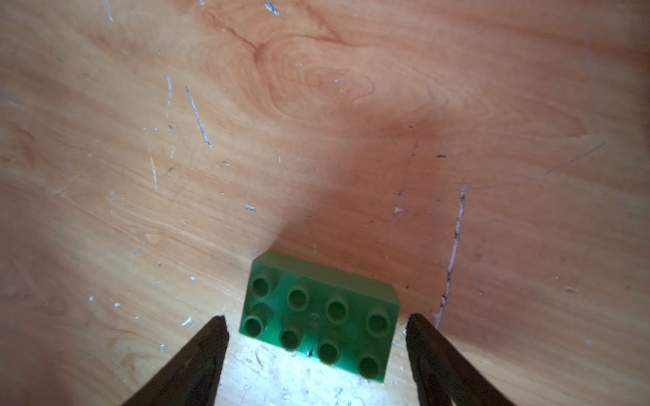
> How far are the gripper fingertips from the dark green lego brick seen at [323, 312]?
0.8 cm
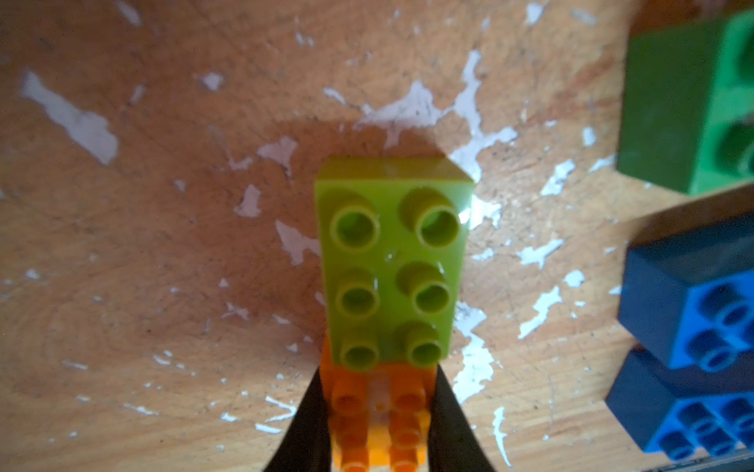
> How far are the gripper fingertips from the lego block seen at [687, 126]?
10.3 cm
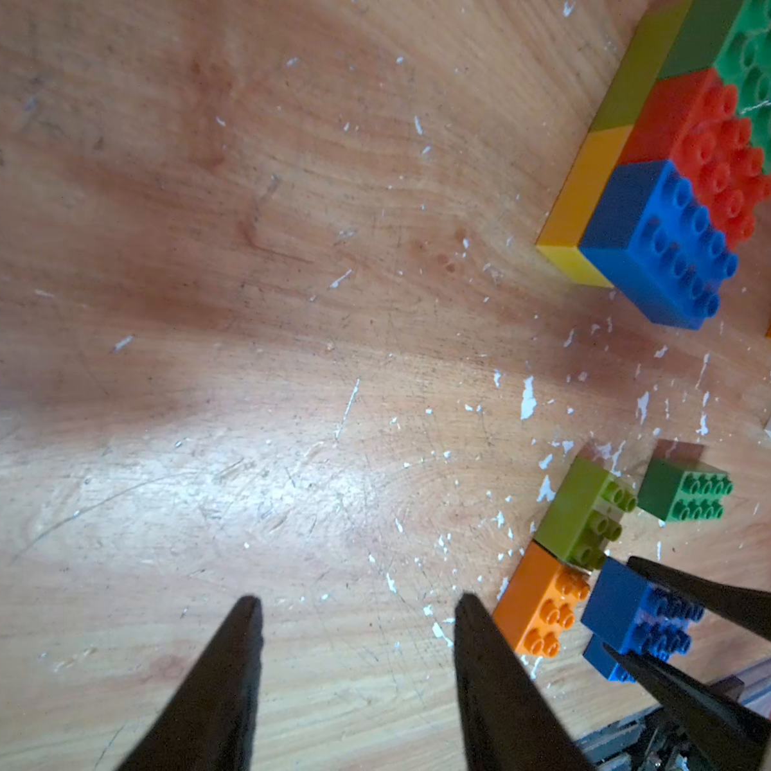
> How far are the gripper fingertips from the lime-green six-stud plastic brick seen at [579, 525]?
16.4 cm
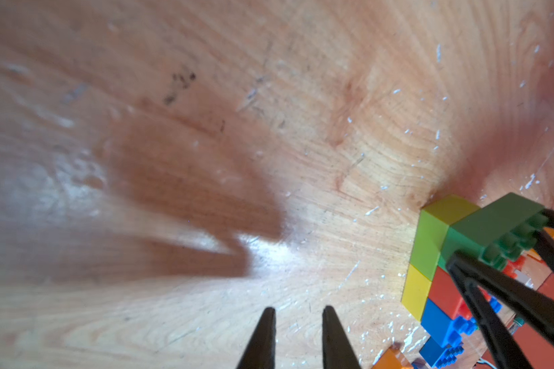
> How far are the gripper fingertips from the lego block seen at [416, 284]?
12.2 cm
